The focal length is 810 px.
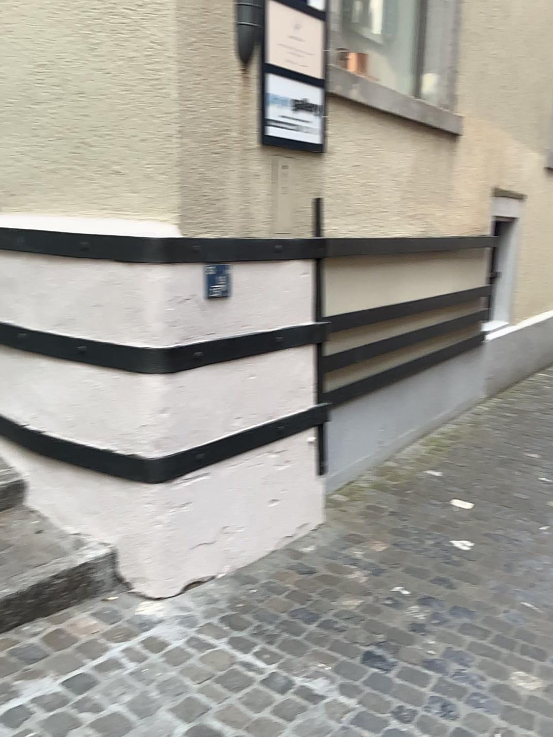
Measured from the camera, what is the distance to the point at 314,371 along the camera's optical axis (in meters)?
3.38

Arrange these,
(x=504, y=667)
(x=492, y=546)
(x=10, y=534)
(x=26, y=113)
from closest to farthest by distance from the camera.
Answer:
(x=504, y=667) < (x=10, y=534) < (x=26, y=113) < (x=492, y=546)

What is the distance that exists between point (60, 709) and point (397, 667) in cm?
101

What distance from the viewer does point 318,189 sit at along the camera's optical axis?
343 cm

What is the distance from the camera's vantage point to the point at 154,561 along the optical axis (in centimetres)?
271

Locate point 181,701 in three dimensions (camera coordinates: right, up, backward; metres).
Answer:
(-0.26, -0.91, -2.18)

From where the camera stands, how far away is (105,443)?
270 cm

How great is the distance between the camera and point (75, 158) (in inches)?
112

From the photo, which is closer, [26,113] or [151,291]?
[151,291]

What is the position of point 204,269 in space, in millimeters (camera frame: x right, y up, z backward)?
(-241, 333, -2701)

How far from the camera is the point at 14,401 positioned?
3013mm

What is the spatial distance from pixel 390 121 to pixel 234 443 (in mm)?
2162

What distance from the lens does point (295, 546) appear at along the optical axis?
328 centimetres

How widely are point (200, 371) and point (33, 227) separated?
2.65 feet

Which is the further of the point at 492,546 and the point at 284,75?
the point at 492,546

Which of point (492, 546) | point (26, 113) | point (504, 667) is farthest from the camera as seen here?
point (492, 546)

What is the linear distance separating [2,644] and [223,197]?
1.58 meters

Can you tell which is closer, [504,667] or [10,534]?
[504,667]

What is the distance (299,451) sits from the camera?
11.0 feet

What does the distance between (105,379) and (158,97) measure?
0.92 meters

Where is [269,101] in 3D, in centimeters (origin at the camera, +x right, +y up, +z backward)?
(-3, 97, -294)

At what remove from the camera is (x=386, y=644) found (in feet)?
8.47

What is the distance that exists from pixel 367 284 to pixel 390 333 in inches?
18.0
